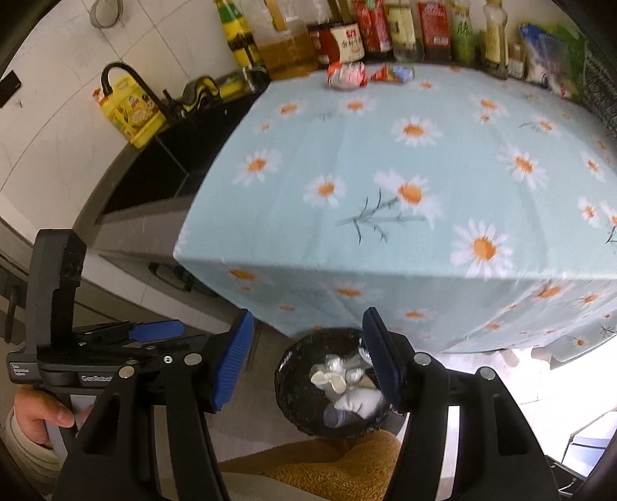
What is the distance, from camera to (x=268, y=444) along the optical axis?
31.84 inches

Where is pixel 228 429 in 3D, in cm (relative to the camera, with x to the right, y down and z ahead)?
(-37.7, 84.6, 87.7)

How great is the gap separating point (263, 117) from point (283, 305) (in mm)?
289

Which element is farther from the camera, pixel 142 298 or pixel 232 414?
pixel 232 414

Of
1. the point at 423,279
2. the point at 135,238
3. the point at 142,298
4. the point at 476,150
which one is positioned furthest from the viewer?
the point at 142,298

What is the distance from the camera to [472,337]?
0.31 meters

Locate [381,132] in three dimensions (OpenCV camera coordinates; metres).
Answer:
(0.083, -0.135, 0.226)

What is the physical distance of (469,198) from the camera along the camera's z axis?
0.522 ft

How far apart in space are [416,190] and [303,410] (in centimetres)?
48.7

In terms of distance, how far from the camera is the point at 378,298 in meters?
0.21

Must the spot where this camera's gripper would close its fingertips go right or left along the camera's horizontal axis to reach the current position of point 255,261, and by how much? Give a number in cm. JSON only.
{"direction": "left", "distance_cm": 4.3}

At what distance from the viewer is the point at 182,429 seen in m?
0.04

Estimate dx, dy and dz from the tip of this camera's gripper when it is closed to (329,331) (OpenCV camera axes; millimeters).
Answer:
(48, 119, 340)

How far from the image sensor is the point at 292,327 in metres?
0.46

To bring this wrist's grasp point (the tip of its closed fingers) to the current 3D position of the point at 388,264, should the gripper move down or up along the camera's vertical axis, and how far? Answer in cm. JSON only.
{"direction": "up", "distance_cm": 3.1}

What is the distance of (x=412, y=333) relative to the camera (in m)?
0.34

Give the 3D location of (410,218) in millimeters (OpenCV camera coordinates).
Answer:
(81, -29, 169)

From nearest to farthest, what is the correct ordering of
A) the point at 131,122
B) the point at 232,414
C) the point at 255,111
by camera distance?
the point at 255,111
the point at 131,122
the point at 232,414

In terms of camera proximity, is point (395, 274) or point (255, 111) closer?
point (395, 274)

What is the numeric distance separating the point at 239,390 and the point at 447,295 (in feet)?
3.54

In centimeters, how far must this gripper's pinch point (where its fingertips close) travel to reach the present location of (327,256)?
6.1

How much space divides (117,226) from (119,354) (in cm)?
35.4

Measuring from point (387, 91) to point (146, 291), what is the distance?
836mm

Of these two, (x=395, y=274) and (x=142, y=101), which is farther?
(x=142, y=101)

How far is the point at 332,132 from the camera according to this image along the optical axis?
9.78 inches

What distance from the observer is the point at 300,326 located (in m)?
0.46

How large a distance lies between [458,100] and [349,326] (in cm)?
42.9
